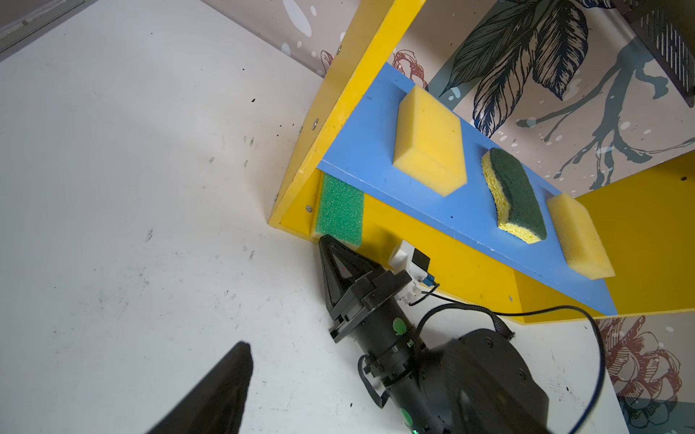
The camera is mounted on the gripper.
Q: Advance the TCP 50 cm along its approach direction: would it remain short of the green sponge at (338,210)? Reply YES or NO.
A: NO
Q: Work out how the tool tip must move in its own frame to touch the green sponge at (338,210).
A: 0.6 cm to the left / 5.9 cm down / 23.5 cm forward
